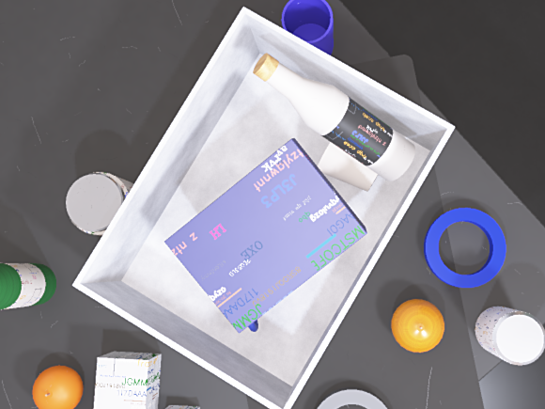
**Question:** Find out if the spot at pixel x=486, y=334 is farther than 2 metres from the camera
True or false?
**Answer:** false

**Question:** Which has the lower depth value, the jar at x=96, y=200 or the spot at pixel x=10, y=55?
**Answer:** jar at x=96, y=200

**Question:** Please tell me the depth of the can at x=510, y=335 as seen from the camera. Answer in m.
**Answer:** 0.88

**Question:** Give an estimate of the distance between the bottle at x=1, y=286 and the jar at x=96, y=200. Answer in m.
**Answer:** 0.15

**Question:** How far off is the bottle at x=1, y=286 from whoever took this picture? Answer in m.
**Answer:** 0.90

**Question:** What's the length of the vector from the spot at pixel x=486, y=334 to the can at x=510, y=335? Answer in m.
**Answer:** 0.05

